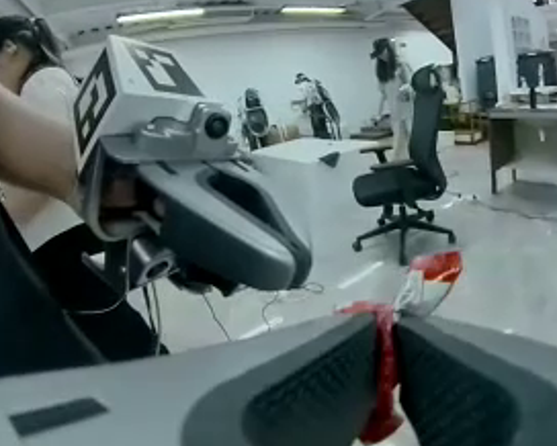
In the comparison between the point at (x=383, y=156) and the point at (x=431, y=78), the closer to the camera is the point at (x=431, y=78).
Of the pair the point at (x=300, y=269) and the point at (x=166, y=25), the one farther out is the point at (x=166, y=25).
Weighing the point at (x=347, y=187) against the point at (x=482, y=221) for camera distance, the nearer is the point at (x=482, y=221).
The distance between the lens and the point at (x=267, y=1) is 4.4 m.
A straight line from the point at (x=431, y=78) to the point at (x=166, y=25) would be 4.5 m long.
